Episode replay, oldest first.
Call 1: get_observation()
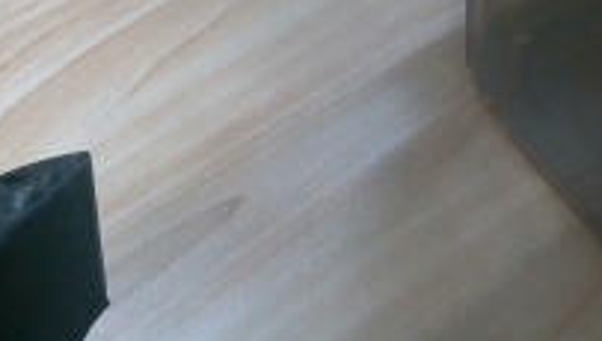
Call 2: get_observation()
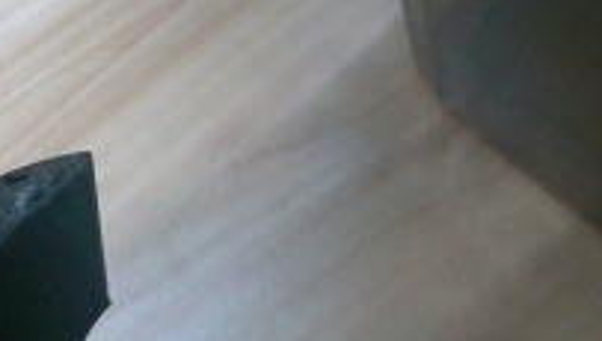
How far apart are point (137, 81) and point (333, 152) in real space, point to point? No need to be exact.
6 cm
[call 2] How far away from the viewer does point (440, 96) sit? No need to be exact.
17 cm
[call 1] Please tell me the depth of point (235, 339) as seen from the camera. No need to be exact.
15 cm
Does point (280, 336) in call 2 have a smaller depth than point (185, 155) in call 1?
Yes
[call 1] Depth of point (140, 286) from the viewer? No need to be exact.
16 cm
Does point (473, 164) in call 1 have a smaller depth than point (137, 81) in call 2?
Yes
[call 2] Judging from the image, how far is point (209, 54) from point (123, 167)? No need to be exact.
4 cm
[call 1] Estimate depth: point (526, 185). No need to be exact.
16 cm
